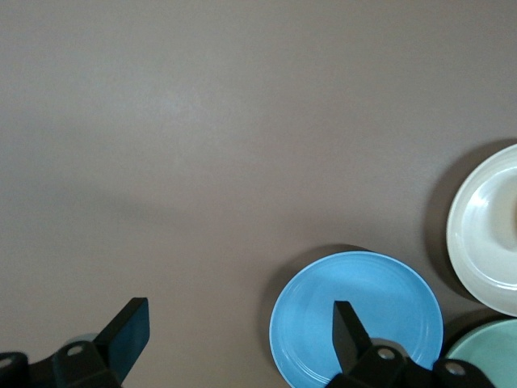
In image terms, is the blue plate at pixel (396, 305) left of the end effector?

No.

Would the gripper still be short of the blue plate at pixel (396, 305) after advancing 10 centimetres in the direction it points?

Yes.

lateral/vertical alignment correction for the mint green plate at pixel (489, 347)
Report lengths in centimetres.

Right 28.1 centimetres; down 13.3 centimetres.

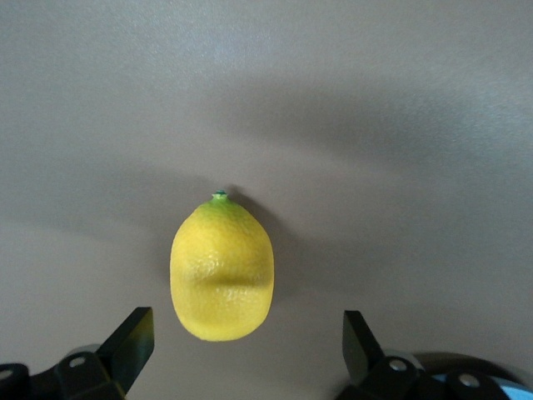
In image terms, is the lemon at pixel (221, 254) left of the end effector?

Yes.

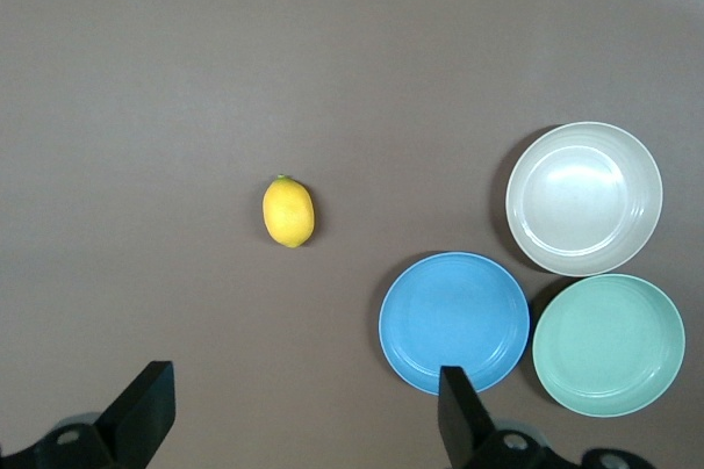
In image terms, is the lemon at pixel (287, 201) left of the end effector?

Yes.

